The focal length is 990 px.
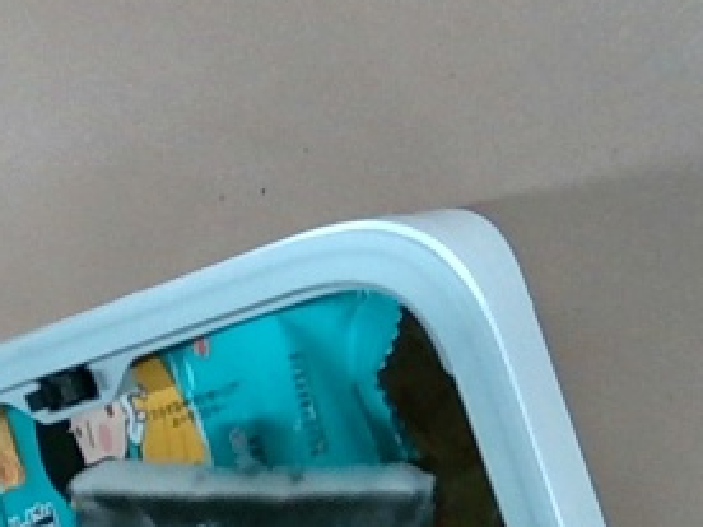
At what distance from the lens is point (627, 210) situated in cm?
25.9

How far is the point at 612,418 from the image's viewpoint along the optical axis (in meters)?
0.266

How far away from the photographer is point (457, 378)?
162 millimetres

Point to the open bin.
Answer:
(566, 482)

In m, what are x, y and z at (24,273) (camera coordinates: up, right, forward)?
(-0.003, -0.103, 0.305)

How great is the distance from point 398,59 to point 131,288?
10.4 cm

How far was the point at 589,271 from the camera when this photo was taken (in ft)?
0.863

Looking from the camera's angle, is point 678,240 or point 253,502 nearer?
point 253,502

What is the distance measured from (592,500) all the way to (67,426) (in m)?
0.142

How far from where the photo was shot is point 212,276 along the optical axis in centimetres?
16.3

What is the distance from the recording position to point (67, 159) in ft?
0.974

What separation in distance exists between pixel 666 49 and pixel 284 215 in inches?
4.30

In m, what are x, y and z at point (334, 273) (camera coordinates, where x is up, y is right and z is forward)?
(-0.002, -0.003, 0.160)

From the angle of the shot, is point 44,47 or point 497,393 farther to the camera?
point 44,47

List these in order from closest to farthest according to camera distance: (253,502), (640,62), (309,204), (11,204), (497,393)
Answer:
(253,502) → (497,393) → (640,62) → (309,204) → (11,204)

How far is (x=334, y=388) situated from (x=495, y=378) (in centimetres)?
3.1

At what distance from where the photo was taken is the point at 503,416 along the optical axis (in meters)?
0.161

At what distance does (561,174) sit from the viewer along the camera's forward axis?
26.3 cm
